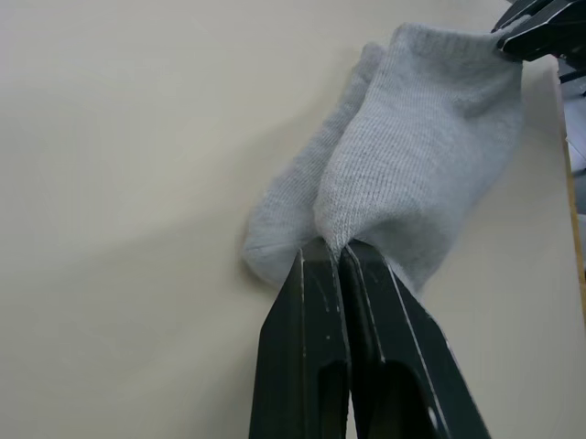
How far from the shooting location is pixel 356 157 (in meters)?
0.102

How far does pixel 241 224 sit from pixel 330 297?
6.1 centimetres

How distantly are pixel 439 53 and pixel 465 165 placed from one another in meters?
0.052

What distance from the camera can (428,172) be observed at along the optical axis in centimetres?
11.3

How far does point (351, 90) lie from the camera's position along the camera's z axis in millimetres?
161

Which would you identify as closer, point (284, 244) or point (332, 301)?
point (332, 301)

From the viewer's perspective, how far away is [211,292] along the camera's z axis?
0.109 m

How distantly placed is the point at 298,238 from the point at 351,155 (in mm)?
28

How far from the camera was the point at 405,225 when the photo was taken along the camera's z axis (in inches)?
4.04

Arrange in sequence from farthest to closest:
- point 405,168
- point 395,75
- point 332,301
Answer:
point 395,75, point 405,168, point 332,301

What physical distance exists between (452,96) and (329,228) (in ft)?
0.352

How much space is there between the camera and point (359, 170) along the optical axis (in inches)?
3.89

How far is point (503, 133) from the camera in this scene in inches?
6.65

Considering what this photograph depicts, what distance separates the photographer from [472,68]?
164 mm

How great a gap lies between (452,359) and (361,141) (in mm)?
68

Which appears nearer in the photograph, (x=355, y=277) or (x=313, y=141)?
(x=355, y=277)

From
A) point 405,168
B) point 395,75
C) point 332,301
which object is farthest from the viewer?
point 395,75

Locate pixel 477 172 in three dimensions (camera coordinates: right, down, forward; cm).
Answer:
(7.8, -1.9, 15.1)

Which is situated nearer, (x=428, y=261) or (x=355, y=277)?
(x=355, y=277)

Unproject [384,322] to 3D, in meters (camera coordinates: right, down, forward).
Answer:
(0.016, 0.018, 0.061)

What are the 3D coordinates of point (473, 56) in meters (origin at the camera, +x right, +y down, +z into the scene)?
(0.082, -0.074, 0.162)

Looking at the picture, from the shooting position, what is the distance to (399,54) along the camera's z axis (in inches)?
5.93

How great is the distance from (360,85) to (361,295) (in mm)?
119
